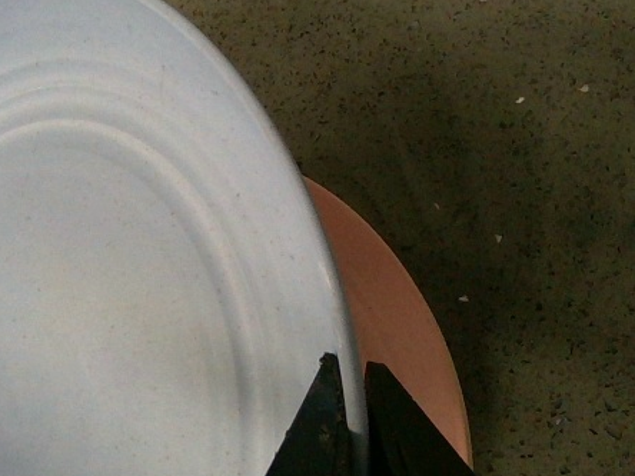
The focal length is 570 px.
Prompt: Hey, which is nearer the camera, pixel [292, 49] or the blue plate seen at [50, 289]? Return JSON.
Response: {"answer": "blue plate seen at [50, 289]"}

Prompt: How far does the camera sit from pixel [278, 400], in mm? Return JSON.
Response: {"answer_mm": 117}

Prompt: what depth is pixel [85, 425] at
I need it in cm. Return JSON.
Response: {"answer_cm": 14}

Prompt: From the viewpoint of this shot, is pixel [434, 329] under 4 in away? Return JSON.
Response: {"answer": false}

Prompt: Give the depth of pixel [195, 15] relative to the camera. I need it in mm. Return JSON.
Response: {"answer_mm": 303}

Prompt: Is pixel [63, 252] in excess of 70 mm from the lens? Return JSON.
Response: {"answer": true}

